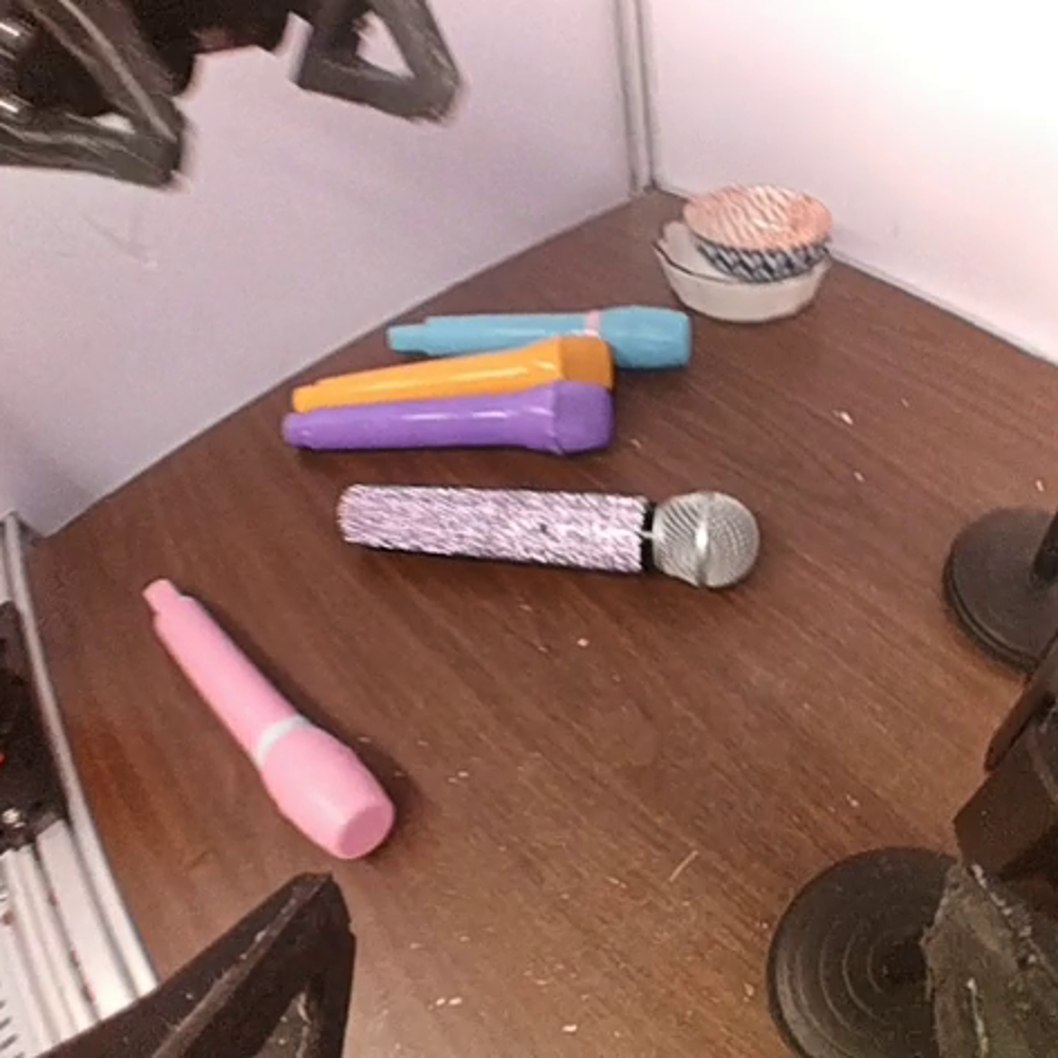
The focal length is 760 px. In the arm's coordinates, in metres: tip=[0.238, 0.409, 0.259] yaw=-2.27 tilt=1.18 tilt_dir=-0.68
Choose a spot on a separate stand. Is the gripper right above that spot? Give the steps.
Separate stand: at (1016, 565)
Going straight down, the gripper lands at: (675, 1044)
Gap right in the image: about 0.199 m
Gap up in the image: about 0.221 m
Image right, in the arm's axes = (cos(yaw), sin(yaw)) = (cos(-2.27), sin(-2.27)) = (-0.644, -0.765)
Image up, in the arm's axes = (-sin(yaw), cos(yaw)) = (0.765, -0.644)
Move = gap right * image right + gap up * image up = 0.199 * (-0.644, -0.765) + 0.221 * (0.765, -0.644) = (0.041, -0.295) m
Goal = tip + move = (0.238, 0.409) + (0.041, -0.295) = (0.279, 0.114) m
Distance to move = sqrt(0.041^2 + (-0.295)^2) = 0.298 m
Lined up (within 0.02 m)? 0.298 >= 0.02, so no
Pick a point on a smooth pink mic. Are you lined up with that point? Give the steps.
Smooth pink mic: at (319, 783)
Going straight down, the gripper lands at: (675, 1044)
Gap right in the image: about -0.154 m
Gap up in the image: about 0.103 m
Image right, in the arm's axes = (cos(yaw), sin(yaw)) = (cos(-2.27), sin(-2.27)) = (-0.644, -0.765)
Image up, in the arm's axes = (-sin(yaw), cos(yaw)) = (0.765, -0.644)
Move = gap right * image right + gap up * image up = -0.154 * (-0.644, -0.765) + 0.103 * (0.765, -0.644) = (0.178, 0.051) m
Goal = tip + move = (0.238, 0.409) + (0.178, 0.051) = (0.416, 0.460) m
Distance to move = sqrt(0.178^2 + 0.051^2) = 0.185 m
Lined up (within 0.02 m)? 0.185 >= 0.02, so no
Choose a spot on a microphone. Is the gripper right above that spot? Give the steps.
Microphone: at (698, 536)
Going straight down, the gripper lands at: (675, 1044)
Gap right in the image: about 0.021 m
Gap up in the image: about 0.232 m
Image right, in the arm's axes = (cos(yaw), sin(yaw)) = (cos(-2.27), sin(-2.27)) = (-0.644, -0.765)
Image up, in the arm's axes = (-sin(yaw), cos(yaw)) = (0.765, -0.644)
Move = gap right * image right + gap up * image up = 0.021 * (-0.644, -0.765) + 0.232 * (0.765, -0.644) = (0.164, -0.165) m
Goal = tip + move = (0.238, 0.409) + (0.164, -0.165) = (0.402, 0.244) m
Distance to move = sqrt(0.164^2 + (-0.165)^2) = 0.233 m
Lined up (within 0.02 m)? 0.233 >= 0.02, so no
